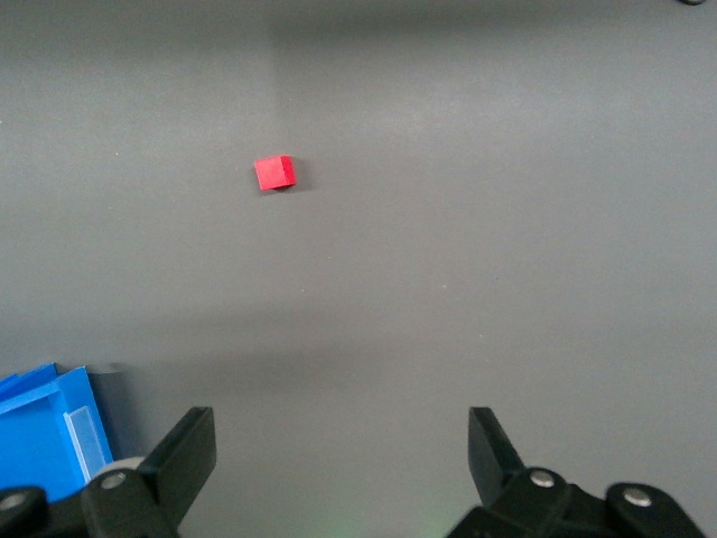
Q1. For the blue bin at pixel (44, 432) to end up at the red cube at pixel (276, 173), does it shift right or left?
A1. right

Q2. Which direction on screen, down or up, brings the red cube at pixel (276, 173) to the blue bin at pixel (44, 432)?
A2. down

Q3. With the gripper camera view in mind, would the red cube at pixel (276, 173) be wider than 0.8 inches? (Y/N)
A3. Y.

